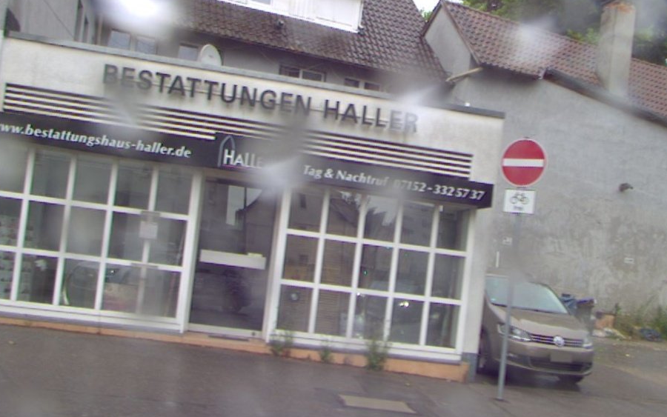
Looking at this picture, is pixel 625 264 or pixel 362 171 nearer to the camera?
pixel 362 171

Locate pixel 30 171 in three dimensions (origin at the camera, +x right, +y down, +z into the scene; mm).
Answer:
(-3891, -449, 9456)

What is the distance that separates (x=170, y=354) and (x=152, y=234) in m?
1.56

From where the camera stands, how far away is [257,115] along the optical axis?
34.1 ft

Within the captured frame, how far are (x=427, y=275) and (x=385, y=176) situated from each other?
4.90ft

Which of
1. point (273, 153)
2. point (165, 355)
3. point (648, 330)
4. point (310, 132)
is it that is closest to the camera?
point (165, 355)

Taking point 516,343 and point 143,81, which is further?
point 516,343

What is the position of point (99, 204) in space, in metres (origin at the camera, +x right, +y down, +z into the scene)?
(-3.27, -0.04, 10.25)

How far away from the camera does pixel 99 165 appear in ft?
33.7

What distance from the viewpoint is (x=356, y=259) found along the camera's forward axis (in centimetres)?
1000

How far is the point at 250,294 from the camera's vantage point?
14956 mm

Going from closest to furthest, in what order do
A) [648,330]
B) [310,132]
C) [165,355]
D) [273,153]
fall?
[165,355] < [273,153] < [310,132] < [648,330]

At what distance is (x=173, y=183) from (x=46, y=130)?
1750mm

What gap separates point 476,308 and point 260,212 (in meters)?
5.79

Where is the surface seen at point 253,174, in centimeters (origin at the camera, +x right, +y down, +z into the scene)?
(-107, -43, 979)

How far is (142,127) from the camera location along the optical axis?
1021cm

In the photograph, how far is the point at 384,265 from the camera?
1089 cm

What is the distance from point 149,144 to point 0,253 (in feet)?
7.99

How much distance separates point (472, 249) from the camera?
33.7 feet

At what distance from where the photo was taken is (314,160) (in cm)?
997

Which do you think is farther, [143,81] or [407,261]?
[407,261]

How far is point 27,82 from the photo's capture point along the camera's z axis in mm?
9934

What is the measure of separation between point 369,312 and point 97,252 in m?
3.93
